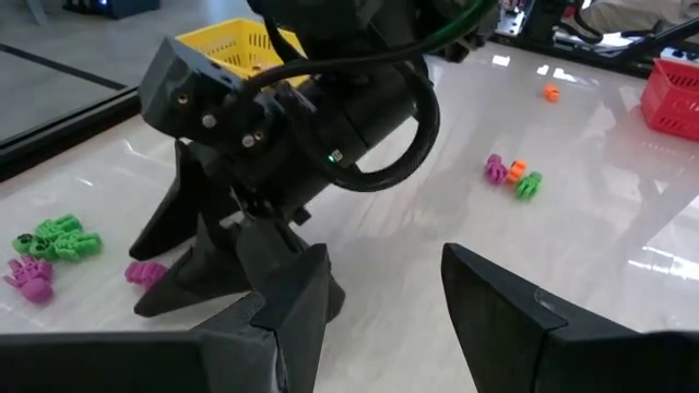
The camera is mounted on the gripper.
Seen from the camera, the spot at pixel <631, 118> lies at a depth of 50.3 centimeters.
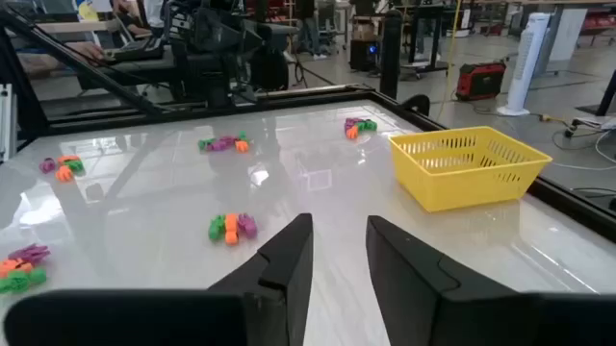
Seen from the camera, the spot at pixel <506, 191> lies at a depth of 38.2 centimeters.
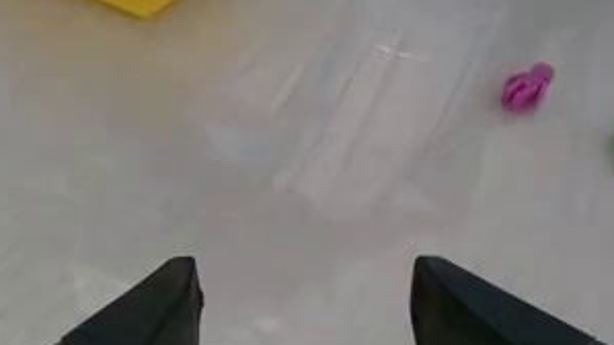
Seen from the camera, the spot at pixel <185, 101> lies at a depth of 32.1 centimeters.
